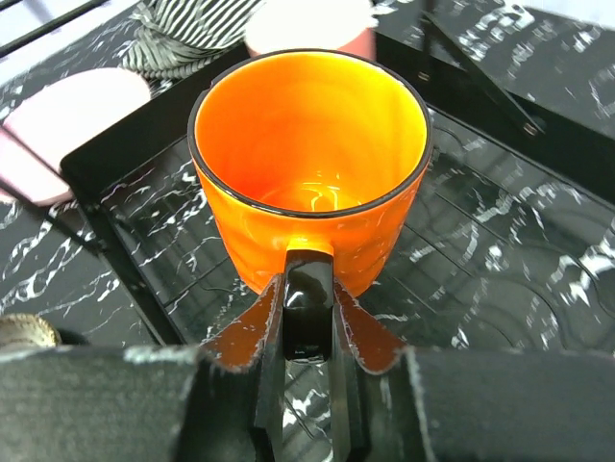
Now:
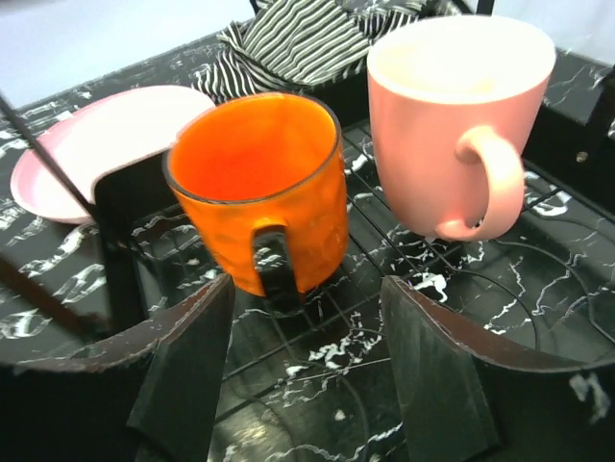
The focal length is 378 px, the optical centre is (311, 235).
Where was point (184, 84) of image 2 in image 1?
[111, 65]
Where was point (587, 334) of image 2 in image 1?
[442, 203]
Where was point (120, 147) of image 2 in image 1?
[68, 134]
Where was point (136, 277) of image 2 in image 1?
[114, 230]
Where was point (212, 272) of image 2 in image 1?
[172, 218]
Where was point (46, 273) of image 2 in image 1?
[36, 248]
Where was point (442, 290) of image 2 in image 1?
hidden
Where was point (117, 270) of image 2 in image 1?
[99, 224]
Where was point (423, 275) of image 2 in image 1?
hidden
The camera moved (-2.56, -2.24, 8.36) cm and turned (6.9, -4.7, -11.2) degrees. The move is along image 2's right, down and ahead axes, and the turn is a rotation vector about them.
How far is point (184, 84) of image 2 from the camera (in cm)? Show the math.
Same point in image 1: (111, 65)
Lens distortion: small
Corrected for the turn = (111, 65) rotated by (-6.9, 4.7, 11.2) degrees = (187, 92)
Shift in y = 92 - 84 = 8 px, too small to triangulate
Depth ≈ 48.0 cm
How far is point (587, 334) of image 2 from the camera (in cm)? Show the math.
Same point in image 1: (442, 203)
Lens distortion: small
Corrected for the turn = (442, 203) rotated by (-6.9, 4.7, 11.2) degrees = (477, 278)
Shift in x = 477 - 587 = -110 px
Pixels from centre = 477 - 311 = 166 px
Depth = (focal length × move right - pixels from centre × move ahead) / shift = (378 × (-2.56) - 166 × 8.36) / (-110) = (-967.68 - 1387.76) / (-110) = -2355.44 / (-110) = 21.4 cm
